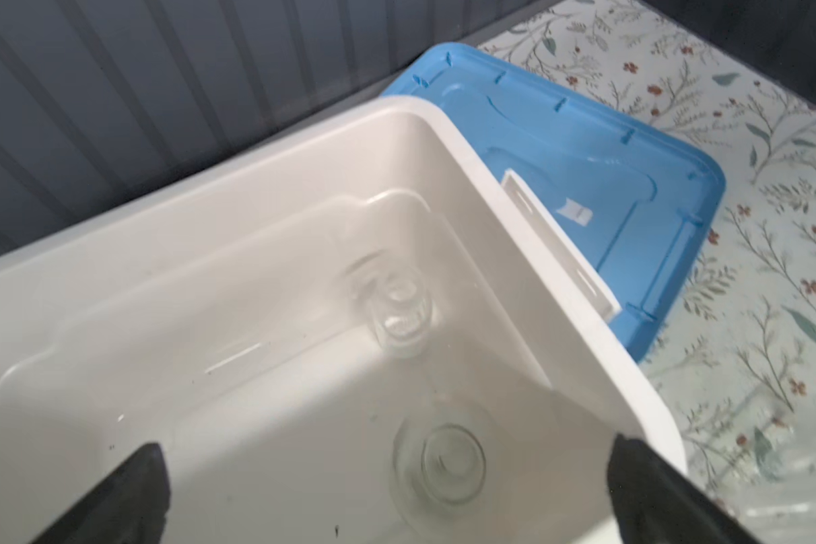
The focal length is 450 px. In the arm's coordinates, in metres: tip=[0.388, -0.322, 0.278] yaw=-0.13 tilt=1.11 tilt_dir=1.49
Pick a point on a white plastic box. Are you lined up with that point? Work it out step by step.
White plastic box: at (231, 167)
Going straight down, the gripper lands at: (418, 539)
Error right in the image ≈ -0.095 m
Error up in the image ≈ 0.157 m
Image right, in the arm's axes = (cos(yaw), sin(yaw)) = (cos(-0.13), sin(-0.13)) = (0.992, -0.130)
Image up, in the arm's axes = (-sin(yaw), cos(yaw)) = (0.130, 0.992)
Move = error right * image right + error up * image up = -0.095 * (0.992, -0.130) + 0.157 * (0.130, 0.992) = (-0.074, 0.168) m
New position = tip + move = (0.388, -0.322) + (-0.074, 0.168) = (0.314, -0.154) m
Length of the move = sqrt((-0.074)^2 + 0.168^2) = 0.184 m
Lined up (within 0.02 m)? 0.184 >= 0.02, so no
